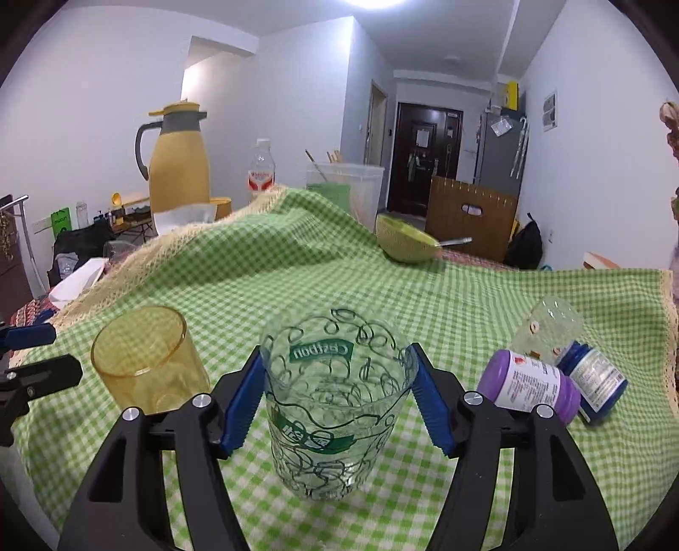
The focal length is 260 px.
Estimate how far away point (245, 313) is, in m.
0.305
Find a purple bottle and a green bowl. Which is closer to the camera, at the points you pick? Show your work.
Purple bottle: at (514, 381), depth ≈ 15.6 cm
Green bowl: at (408, 246), depth ≈ 45.1 cm
Compare the depths: 15.6 < 45.1
Closer to the camera: purple bottle
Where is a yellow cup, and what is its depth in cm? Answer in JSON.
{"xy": [144, 356], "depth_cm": 15.8}
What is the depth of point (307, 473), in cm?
9.7
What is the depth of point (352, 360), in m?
0.122
